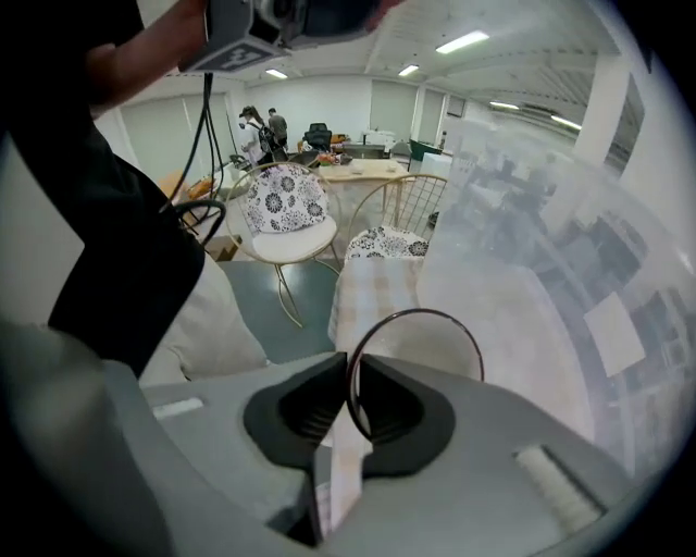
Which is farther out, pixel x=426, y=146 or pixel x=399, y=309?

pixel x=426, y=146

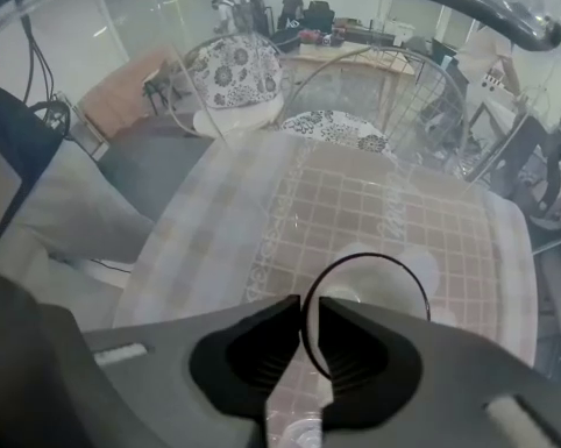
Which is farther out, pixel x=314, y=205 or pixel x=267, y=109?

pixel x=267, y=109

